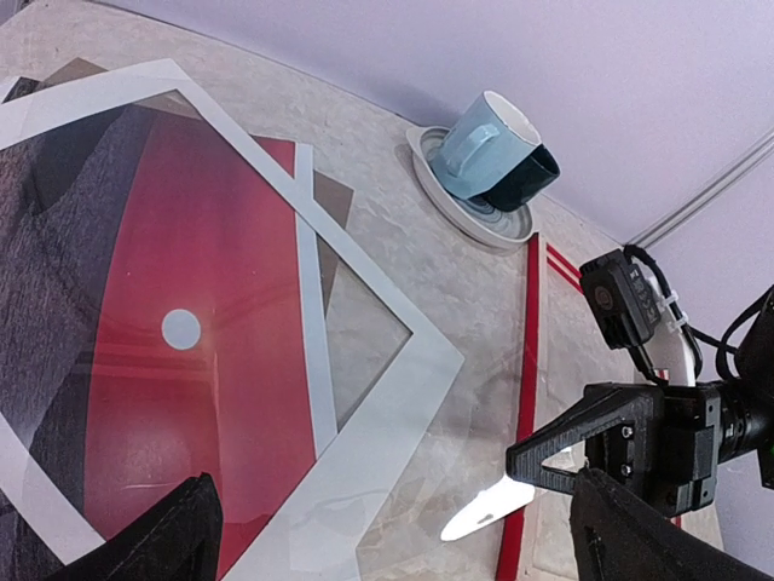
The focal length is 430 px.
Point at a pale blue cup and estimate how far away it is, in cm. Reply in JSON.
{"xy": [492, 138], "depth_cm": 39.8}
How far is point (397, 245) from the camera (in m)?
0.39
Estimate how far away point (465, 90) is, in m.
0.55
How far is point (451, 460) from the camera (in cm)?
29.7
